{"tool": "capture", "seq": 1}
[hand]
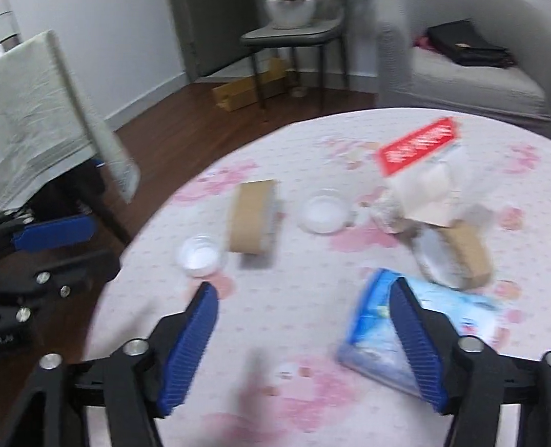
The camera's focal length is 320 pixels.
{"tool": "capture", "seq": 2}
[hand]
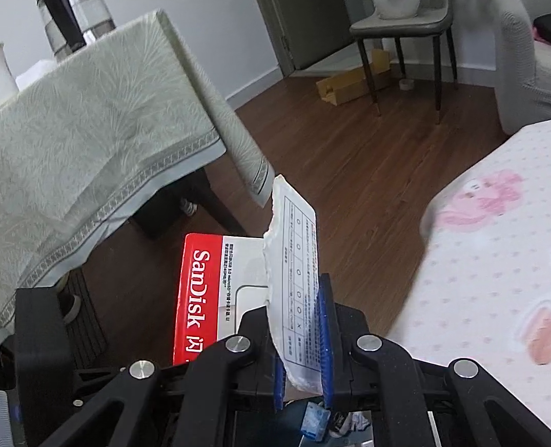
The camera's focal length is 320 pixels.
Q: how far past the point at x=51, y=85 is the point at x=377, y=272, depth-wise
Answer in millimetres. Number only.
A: 438
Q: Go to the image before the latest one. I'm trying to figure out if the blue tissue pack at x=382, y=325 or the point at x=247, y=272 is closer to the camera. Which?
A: blue tissue pack at x=382, y=325
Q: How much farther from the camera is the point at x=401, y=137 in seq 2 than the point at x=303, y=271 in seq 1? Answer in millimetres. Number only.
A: 971
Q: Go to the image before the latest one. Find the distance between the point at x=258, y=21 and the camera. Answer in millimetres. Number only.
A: 2491
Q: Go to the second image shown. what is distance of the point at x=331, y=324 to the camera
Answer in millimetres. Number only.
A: 90
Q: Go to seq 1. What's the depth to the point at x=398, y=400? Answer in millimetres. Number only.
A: 126
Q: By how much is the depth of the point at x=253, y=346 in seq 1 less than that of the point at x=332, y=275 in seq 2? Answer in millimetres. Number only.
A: 666
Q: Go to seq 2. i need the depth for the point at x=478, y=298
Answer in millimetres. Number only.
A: 141
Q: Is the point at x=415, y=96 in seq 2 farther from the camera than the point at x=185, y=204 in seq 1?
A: yes
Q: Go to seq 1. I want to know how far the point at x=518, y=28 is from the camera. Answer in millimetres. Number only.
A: 735
